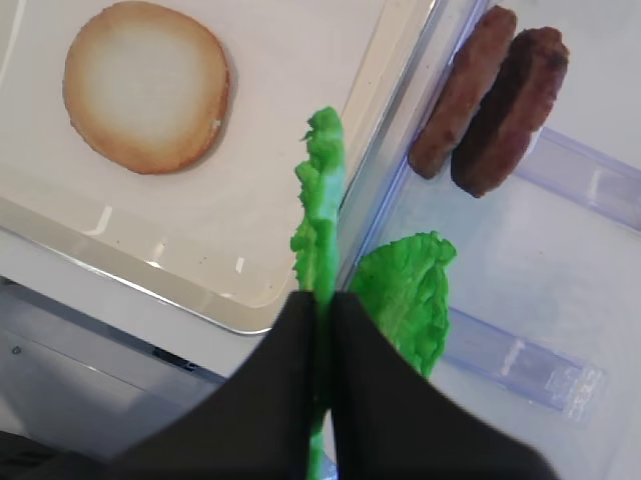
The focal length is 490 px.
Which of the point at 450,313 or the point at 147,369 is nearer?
the point at 450,313

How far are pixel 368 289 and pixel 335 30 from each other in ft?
0.519

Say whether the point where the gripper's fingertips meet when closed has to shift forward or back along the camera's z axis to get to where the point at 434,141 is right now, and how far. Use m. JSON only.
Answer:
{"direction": "forward", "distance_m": 0.103}

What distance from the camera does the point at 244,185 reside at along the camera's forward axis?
1.011ft

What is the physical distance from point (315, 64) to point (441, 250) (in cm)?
14.0

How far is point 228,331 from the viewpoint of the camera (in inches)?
12.52

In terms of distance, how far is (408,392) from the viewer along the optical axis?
0.075 m

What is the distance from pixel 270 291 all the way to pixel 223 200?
65 mm

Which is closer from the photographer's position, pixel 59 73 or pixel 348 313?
pixel 348 313

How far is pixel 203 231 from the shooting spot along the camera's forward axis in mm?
310

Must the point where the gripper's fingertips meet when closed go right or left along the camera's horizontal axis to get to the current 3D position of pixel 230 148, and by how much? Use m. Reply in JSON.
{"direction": "left", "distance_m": 0.058}

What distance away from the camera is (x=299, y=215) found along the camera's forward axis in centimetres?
31.0

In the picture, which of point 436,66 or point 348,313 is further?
point 436,66

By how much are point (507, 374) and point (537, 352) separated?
2.4 cm

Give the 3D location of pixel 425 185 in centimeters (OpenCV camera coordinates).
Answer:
(6.5, -2.5, 31.1)

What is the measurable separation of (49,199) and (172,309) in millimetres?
103

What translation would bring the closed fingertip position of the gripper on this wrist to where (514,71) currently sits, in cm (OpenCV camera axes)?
(8.5, -9.3, 9.6)

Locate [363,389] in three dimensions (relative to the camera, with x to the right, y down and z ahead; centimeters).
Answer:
(0.6, 2.6, 7.6)

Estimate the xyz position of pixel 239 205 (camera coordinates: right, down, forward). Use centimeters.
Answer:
(-5.3, -1.2, 30.9)

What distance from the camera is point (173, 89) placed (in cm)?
28.7

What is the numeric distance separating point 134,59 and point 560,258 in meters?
0.287

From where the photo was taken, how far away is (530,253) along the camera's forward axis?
1.028 ft

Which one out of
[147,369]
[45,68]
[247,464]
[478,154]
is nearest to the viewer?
[247,464]

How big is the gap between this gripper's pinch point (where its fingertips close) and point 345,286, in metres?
0.189

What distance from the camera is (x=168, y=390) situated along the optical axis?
567 millimetres

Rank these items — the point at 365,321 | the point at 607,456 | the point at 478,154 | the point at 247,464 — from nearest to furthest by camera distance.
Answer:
the point at 247,464 < the point at 365,321 < the point at 478,154 < the point at 607,456

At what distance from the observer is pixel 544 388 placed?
32.1cm
